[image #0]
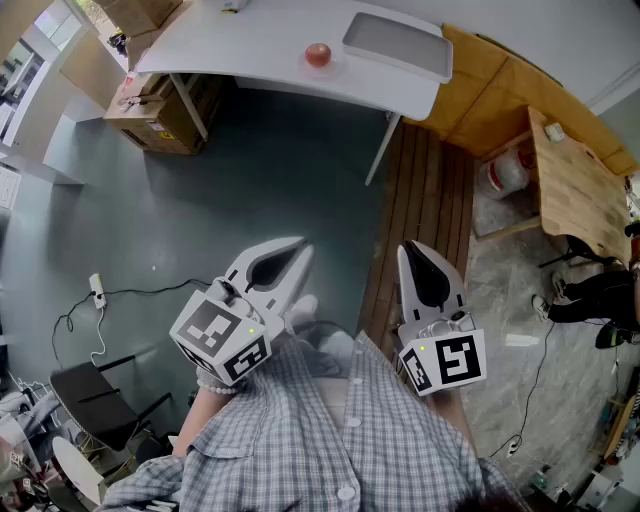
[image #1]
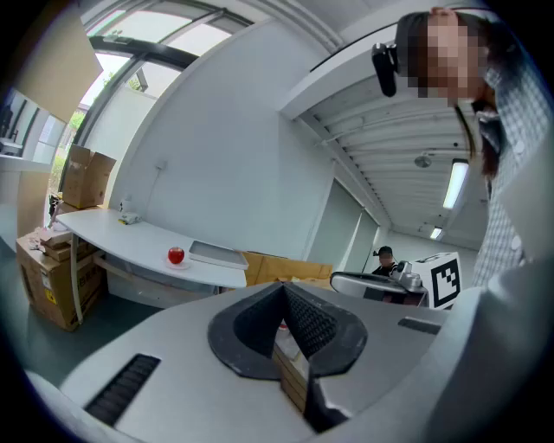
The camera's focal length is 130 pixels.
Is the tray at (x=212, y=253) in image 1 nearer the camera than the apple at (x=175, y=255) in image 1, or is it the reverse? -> the apple
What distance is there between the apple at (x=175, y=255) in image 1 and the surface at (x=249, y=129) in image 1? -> roughly 1.331 metres
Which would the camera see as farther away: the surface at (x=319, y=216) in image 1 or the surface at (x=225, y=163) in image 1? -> the surface at (x=319, y=216) in image 1
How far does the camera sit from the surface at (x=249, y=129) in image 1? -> roughly 1.193 metres
